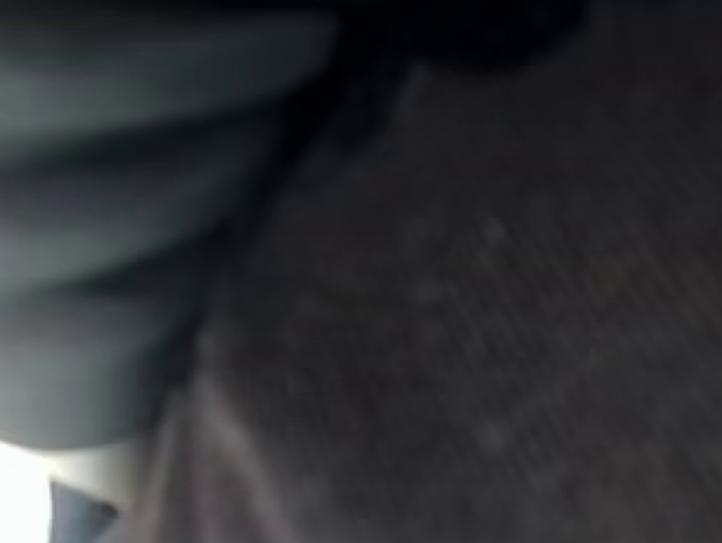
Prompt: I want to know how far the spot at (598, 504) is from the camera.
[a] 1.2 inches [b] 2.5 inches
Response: b

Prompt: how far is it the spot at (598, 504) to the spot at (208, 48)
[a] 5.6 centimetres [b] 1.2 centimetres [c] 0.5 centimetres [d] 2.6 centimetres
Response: a

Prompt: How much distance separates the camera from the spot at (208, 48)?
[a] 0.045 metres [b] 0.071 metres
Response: b

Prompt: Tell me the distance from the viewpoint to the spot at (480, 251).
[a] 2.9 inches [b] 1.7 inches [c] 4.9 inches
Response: a

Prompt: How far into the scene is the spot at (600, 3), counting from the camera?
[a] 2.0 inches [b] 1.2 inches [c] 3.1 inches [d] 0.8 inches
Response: c

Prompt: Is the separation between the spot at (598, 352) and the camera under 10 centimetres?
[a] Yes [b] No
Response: a

